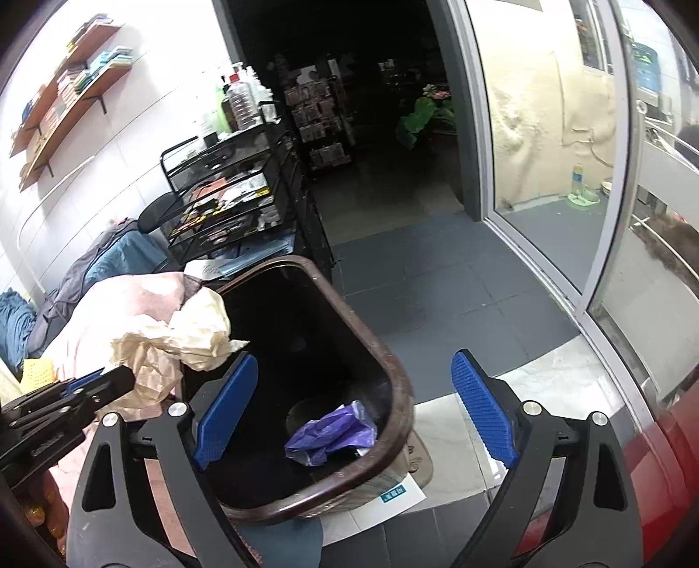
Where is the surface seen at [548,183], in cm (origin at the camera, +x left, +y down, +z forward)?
(-118.8, -60.8, 125.6)

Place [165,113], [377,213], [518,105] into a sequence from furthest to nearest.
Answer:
[377,213]
[518,105]
[165,113]

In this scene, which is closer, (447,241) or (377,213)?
(447,241)

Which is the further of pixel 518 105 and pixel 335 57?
pixel 335 57

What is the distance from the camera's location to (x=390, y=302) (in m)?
1.162

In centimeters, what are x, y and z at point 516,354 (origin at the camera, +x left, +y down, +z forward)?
(-56.1, 25.1, 79.0)

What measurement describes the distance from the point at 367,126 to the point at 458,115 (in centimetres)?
243.1

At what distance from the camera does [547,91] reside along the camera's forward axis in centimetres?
90.1

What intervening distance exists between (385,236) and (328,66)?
2.625 meters

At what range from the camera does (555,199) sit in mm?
1325

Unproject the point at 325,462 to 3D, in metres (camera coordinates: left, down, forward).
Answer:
(0.049, 0.298, 0.372)

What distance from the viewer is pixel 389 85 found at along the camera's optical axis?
111.62 inches

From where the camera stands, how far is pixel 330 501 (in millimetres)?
134

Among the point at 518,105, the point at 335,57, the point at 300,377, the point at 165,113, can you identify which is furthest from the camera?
the point at 335,57

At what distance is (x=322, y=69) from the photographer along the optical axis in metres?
2.526

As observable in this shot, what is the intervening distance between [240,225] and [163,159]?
363mm

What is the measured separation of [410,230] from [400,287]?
49.9cm

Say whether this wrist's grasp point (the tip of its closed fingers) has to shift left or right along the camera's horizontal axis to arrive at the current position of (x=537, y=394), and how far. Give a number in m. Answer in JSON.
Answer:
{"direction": "right", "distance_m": 0.576}

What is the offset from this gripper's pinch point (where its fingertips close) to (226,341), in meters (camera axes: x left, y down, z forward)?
(0.081, 0.001, 0.023)

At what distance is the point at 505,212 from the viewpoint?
1.325 metres

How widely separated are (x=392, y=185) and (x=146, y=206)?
6.159ft

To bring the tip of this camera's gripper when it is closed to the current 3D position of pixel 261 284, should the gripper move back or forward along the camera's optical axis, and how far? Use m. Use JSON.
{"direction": "forward", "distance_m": 0.235}

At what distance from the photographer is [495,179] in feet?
3.985

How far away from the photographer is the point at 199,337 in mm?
133

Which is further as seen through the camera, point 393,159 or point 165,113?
point 393,159

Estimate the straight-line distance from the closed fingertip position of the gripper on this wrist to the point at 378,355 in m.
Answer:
0.083

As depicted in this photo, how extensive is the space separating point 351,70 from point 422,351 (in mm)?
3446
